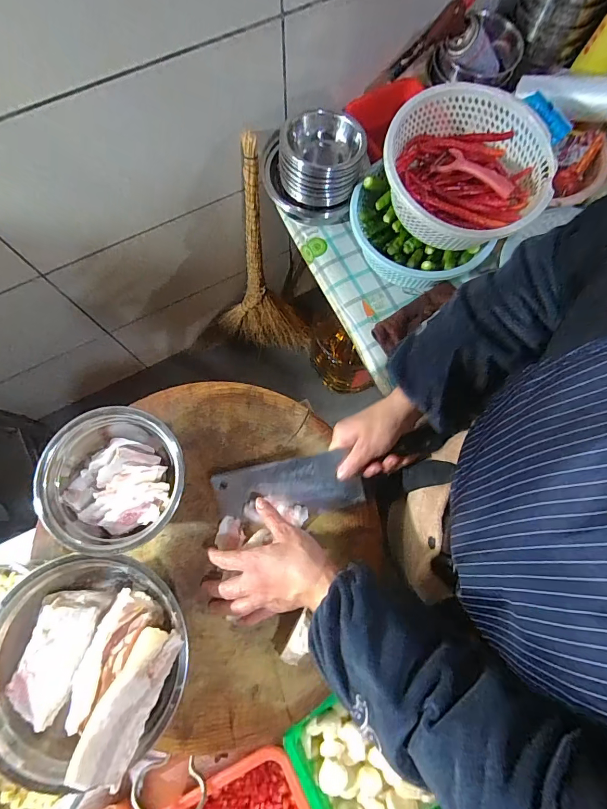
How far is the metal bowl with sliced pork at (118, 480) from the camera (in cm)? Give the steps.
Endpoints: (33, 480), (184, 480)
Physical size: about 17.6 cm
Apparent size = 184 - 33 = 151 px
Focal length: about 390 px
Distance from the camera = focal length * physical size / apparent size = 390 * 17.6 / 151 = 45.5 cm
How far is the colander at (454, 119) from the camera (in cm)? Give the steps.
Endpoints: (383, 162), (557, 162)
Physical size: about 30.0 cm
Apparent size = 557 - 383 = 174 px
Distance from the camera = focal length * physical size / apparent size = 390 * 30.0 / 174 = 67.2 cm
